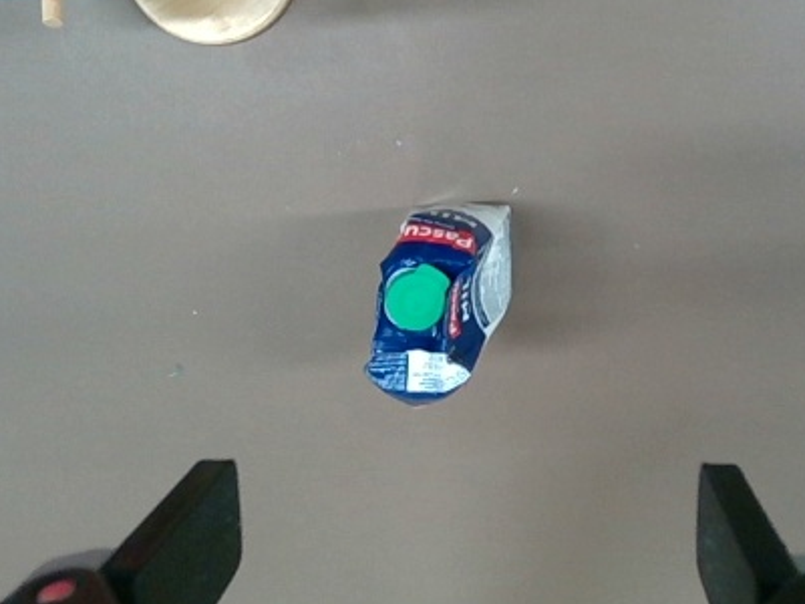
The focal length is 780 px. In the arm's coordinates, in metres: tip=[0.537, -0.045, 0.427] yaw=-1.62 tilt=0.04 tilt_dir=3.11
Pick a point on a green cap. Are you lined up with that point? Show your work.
Green cap: at (419, 288)
Spot straight below the gripper: (502, 236)
Offset right in the picture ≈ -0.042 m
Offset up in the picture ≈ -0.008 m
Picture right, in the arm's axes = (cos(yaw), sin(yaw)) = (cos(-1.62), sin(-1.62)) = (-0.049, -0.999)
Picture up, in the arm's axes = (-sin(yaw), cos(yaw)) = (0.999, -0.049)
Move = offset right · picture right + offset up · picture up = -0.042 · (-0.049, -0.999) + (-0.008) · (0.999, -0.049) = (-0.006, 0.042) m
Target = tip + move = (0.537, -0.045) + (-0.006, 0.042) = (0.531, -0.003) m
Length of the move = √((-0.006)² + 0.042²) = 0.042 m
Lined up (within 0.02 m)? 0.042 ≥ 0.02, so no
